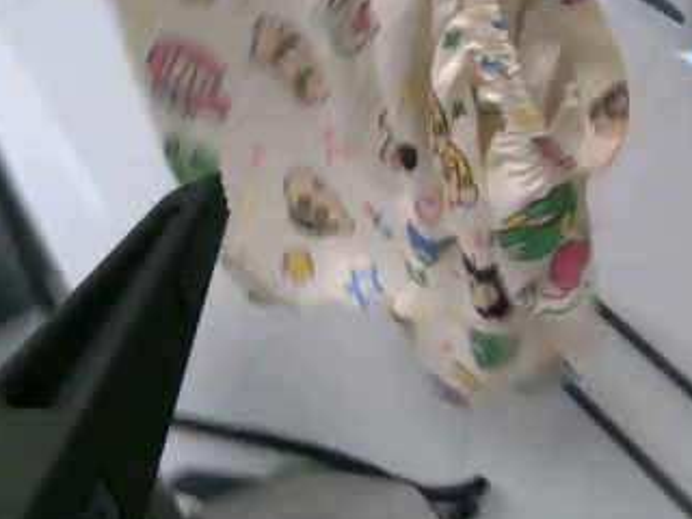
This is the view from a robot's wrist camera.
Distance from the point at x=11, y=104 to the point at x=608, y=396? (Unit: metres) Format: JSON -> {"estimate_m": 1.374}
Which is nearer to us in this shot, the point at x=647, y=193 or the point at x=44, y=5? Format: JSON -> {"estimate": "point at x=647, y=193"}
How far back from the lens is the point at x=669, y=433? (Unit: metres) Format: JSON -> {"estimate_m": 1.038}
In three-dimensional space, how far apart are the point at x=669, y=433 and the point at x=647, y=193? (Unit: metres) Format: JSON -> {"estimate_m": 0.488}
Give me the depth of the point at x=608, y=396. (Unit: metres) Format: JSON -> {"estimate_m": 1.085}
